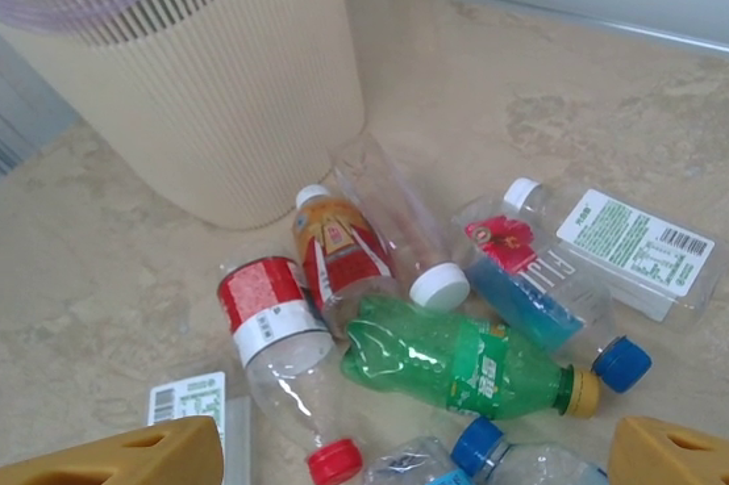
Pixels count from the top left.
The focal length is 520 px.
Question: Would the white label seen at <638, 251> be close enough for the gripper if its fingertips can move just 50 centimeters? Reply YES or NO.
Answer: YES.

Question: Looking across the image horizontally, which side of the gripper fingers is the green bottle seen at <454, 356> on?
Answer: right

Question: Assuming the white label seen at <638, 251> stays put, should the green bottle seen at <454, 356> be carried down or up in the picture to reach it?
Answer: up

